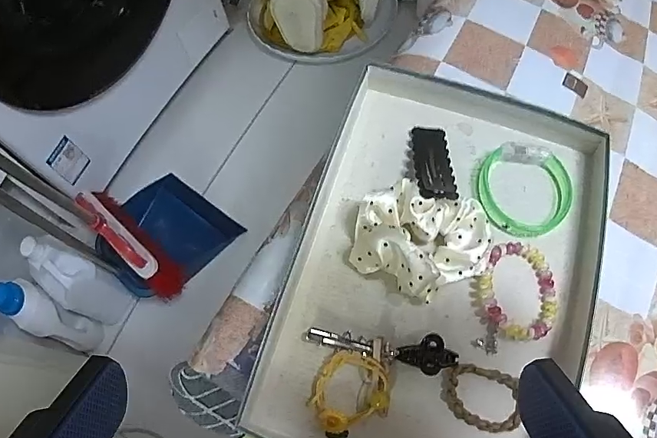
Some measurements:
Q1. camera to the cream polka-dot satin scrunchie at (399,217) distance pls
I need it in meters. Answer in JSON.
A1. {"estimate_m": 0.318}

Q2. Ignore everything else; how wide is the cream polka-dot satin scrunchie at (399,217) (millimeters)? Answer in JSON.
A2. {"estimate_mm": 95}

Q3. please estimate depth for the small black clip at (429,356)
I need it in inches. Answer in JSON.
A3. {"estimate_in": 11.6}

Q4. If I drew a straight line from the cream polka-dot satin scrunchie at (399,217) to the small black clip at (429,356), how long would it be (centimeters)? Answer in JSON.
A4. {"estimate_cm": 9.5}

